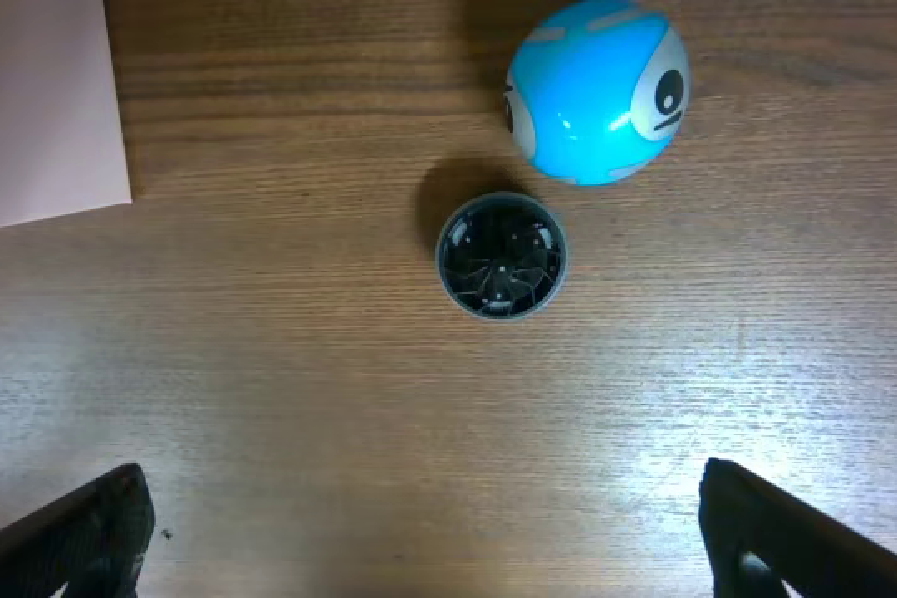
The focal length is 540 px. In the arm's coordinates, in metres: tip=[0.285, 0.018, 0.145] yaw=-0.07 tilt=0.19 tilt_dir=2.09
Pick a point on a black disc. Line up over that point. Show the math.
Black disc: pixel (502, 243)
Spot straight below the gripper: (446, 295)
Error right in the picture ≈ 0.021 m
Error up in the picture ≈ 0.023 m
Picture right, in the arm's axes = (cos(yaw), sin(yaw)) = (cos(-0.07), sin(-0.07)) = (0.998, -0.070)
Picture up, in the arm's axes = (-sin(yaw), cos(yaw)) = (0.070, 0.998)
Move = error right * picture right + error up * picture up = 0.021 * (0.998, -0.070) + 0.023 * (0.070, 0.998) = (0.023, 0.021) m
New position = tip + move = (0.285, 0.018) + (0.023, 0.021) = (0.308, 0.039) m
Distance to move = sqrt(0.023^2 + 0.021^2) = 0.031 m
Lined up before the move (within 0.02 m)? 0.031 >= 0.02, so no
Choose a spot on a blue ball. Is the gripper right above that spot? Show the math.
Blue ball: pixel (598, 90)
Spot straight below the gripper: (446, 295)
Error right in the picture ≈ 0.046 m
Error up in the picture ≈ 0.075 m
Picture right, in the arm's axes = (cos(yaw), sin(yaw)) = (cos(-0.07), sin(-0.07)) = (0.998, -0.070)
Picture up, in the arm's axes = (-sin(yaw), cos(yaw)) = (0.070, 0.998)
Move = error right * picture right + error up * picture up = 0.046 * (0.998, -0.070) + 0.075 * (0.070, 0.998) = (0.051, 0.072) m
New position = tip + move = (0.285, 0.018) + (0.051, 0.072) = (0.336, 0.090) m
Distance to move = sqrt(0.051^2 + 0.072^2) = 0.088 m
Lined up (within 0.02 m)? 0.088 >= 0.02, so no
